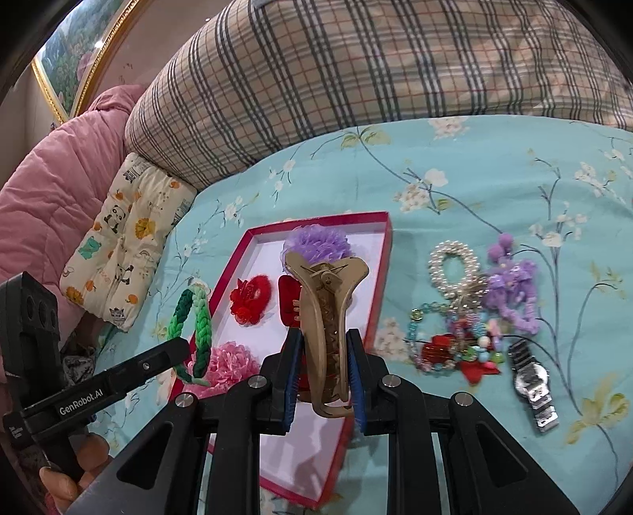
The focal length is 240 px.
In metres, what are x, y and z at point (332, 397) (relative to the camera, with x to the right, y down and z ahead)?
(0.006, 0.060, 0.106)

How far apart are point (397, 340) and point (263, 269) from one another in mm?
201

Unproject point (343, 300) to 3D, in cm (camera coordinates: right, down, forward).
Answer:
(1.1, 1.4, 11.7)

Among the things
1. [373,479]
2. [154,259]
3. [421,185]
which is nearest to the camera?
[373,479]

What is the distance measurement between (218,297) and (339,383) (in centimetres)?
24.5

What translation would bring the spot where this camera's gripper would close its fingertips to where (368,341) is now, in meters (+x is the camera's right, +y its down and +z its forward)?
(0.038, 0.020, 0.062)

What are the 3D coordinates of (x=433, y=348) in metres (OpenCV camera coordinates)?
(0.090, 0.061, 0.175)

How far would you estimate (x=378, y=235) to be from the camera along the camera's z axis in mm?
274

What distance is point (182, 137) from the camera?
0.436 meters

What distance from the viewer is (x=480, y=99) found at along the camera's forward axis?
25.5 centimetres

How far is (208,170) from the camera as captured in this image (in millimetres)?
514

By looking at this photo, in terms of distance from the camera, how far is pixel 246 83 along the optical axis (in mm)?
325

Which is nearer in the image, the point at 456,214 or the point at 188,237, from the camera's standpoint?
the point at 456,214

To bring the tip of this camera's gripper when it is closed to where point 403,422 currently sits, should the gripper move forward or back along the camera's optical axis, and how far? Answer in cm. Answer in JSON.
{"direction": "back", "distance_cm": 7.0}

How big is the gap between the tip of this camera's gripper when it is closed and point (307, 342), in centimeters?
1.4

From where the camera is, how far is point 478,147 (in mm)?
247

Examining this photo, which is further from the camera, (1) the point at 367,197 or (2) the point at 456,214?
(1) the point at 367,197

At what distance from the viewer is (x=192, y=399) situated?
6.6 cm

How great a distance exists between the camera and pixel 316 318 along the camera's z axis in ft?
0.370

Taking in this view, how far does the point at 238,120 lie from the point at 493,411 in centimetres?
56.2

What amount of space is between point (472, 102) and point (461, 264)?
0.945 feet

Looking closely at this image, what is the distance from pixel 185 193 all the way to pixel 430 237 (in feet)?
1.955

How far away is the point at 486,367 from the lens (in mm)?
149

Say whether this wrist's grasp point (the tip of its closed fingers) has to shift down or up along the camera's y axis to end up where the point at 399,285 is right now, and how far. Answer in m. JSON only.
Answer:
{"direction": "up", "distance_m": 0.024}

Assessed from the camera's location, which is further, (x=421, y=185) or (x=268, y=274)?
(x=268, y=274)

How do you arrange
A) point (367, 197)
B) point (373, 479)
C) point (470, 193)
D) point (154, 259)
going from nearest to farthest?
point (373, 479)
point (470, 193)
point (367, 197)
point (154, 259)

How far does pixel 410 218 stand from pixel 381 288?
10.1 centimetres
